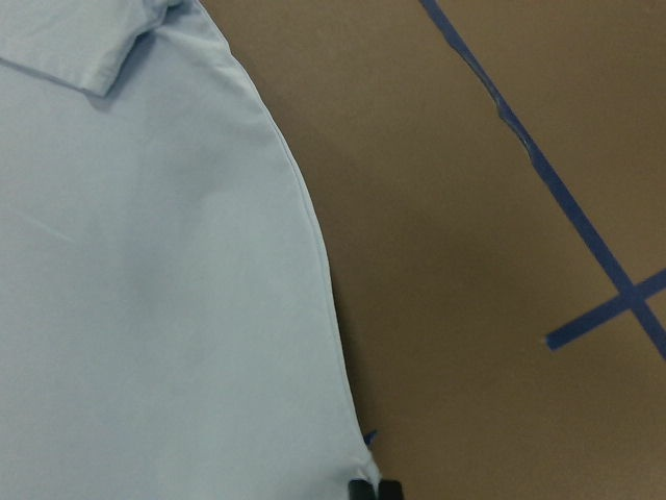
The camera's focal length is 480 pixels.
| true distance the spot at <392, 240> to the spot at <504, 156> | 93 mm. |
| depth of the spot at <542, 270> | 302 mm. |
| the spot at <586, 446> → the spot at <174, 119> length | 346 mm. |
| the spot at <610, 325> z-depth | 290 mm. |
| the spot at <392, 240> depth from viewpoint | 318 mm. |
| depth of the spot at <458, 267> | 309 mm. |
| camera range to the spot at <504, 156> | 320 mm. |
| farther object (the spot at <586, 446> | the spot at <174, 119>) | The spot at <174, 119>. |
